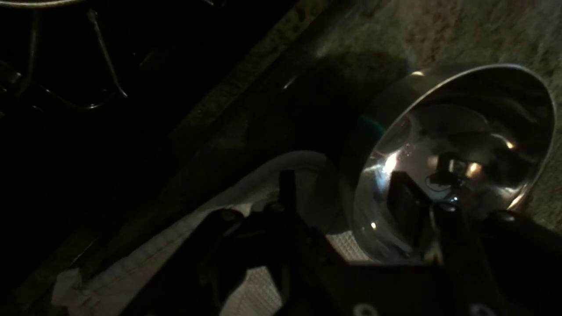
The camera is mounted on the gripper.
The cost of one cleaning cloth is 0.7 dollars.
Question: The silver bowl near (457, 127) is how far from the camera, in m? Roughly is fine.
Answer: 0.18 m.

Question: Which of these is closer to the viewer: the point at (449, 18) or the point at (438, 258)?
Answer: The point at (438, 258).

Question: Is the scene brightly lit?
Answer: No

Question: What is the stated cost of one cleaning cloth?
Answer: The stated cost of one cleaning cloth is 0.7 dollars.

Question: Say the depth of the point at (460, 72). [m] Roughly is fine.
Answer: 0.14 m.

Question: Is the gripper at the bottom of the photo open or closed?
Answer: Open

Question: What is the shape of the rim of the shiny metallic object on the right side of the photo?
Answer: Round

